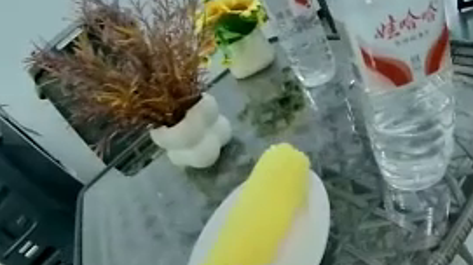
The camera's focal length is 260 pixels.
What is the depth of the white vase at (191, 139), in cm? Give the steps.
True size ≈ 9.5 cm
Opposite edges: (168, 155), (224, 119)
Apparent size = √((224 − 168)² + (155 − 119)²) = 67 px
Distance from the camera = focal length × true size / apparent size = 260 × 9.5 / 67 = 36.9 cm
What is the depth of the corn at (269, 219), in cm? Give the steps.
True size ≈ 5.2 cm
Opposite edges: (236, 201), (288, 229)
Apparent size = √((288 − 236)² + (229 − 201)²) = 59 px
Distance from the camera = focal length × true size / apparent size = 260 × 5.2 / 59 = 22.9 cm
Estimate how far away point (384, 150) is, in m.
0.186
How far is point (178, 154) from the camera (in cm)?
36.7
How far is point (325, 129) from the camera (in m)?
0.328
